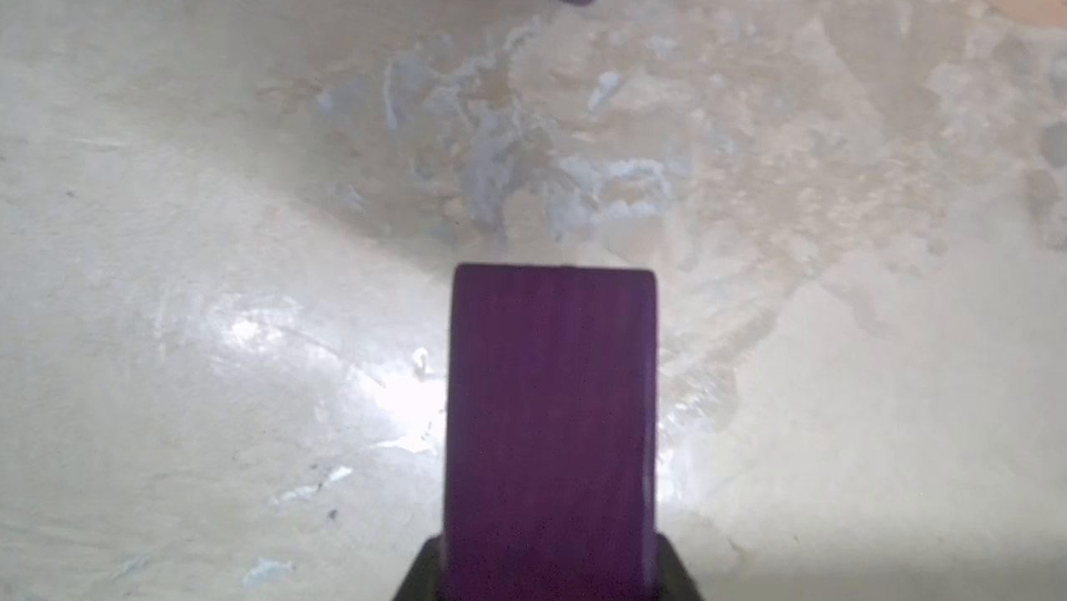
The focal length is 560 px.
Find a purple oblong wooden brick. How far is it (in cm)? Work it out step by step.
Position in the image: (549, 542)
Edges: (444, 510), (653, 516)
Apparent span = sqrt((653 - 444)**2 + (516 - 510)**2) = 209 px
Actual span ~ 2.8 cm
Distance = focal length * actual span / apparent span = 560 * 2.8 / 209 = 7.5 cm
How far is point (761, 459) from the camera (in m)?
0.157
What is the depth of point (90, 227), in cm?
11.6
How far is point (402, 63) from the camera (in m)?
0.115
